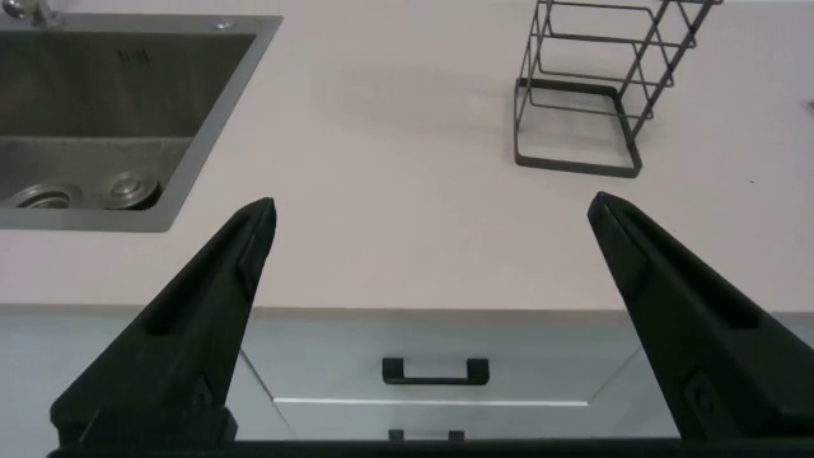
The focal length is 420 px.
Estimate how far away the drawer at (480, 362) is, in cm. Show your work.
Actual size ≈ 36.4 cm
Endpoints: (249, 358), (622, 365)
Apparent size = √((622 - 249)² + (365 - 358)²) = 373 px
Depth = focal length × actual size / apparent size = 420 × 36.4 / 373 = 41.0 cm
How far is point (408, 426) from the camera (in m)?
0.574
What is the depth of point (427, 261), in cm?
33.1
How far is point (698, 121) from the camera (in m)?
0.467
